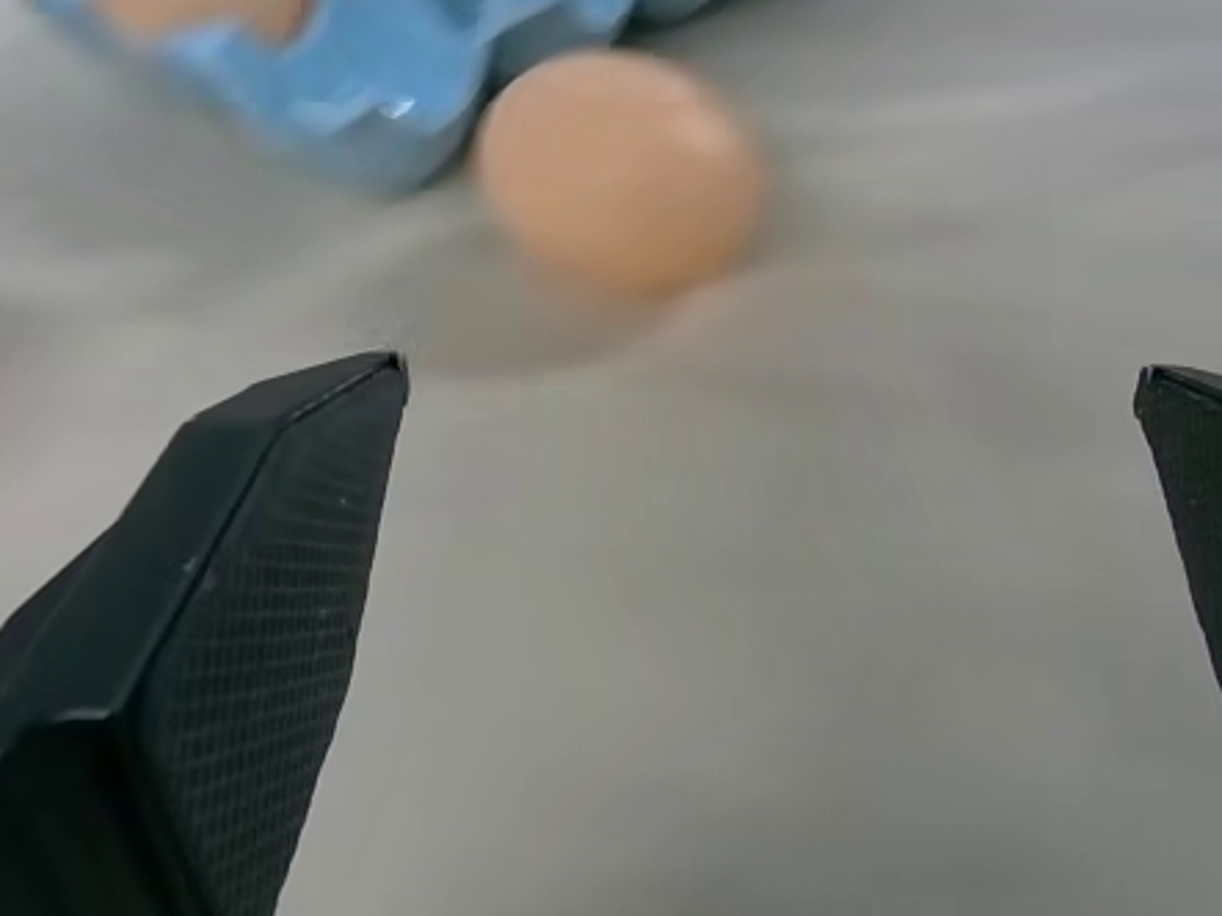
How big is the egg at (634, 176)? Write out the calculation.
Physical span ≈ 5.0 cm
Opposite edges: (484, 127), (759, 218)
Span in pixels = √((759 − 484)² + (218 − 127)²) = 290 px
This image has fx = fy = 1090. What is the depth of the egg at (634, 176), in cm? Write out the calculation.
Depth = focal length × physical span / span in pixels = 1090 × 5.0 / 290 = 18.8 cm
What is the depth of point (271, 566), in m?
0.070
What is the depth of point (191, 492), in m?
0.068
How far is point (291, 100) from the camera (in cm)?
21.4
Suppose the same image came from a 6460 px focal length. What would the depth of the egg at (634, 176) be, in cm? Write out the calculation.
Depth = focal length × physical span / span in pixels = 6460 × 5.0 / 290 = 111.4 cm
